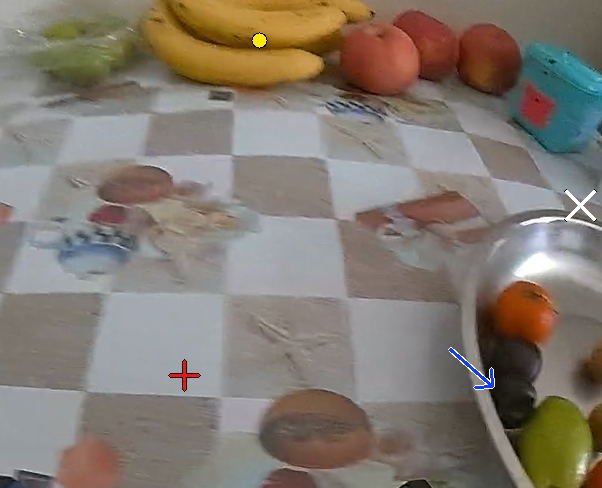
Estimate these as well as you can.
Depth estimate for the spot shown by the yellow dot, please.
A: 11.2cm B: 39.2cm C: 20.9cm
B
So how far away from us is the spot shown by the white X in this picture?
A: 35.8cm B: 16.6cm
A
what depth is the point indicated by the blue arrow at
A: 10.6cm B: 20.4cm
B
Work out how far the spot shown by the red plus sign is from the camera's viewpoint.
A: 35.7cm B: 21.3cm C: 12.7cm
B
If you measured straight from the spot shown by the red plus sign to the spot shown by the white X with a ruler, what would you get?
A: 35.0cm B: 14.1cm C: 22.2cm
A
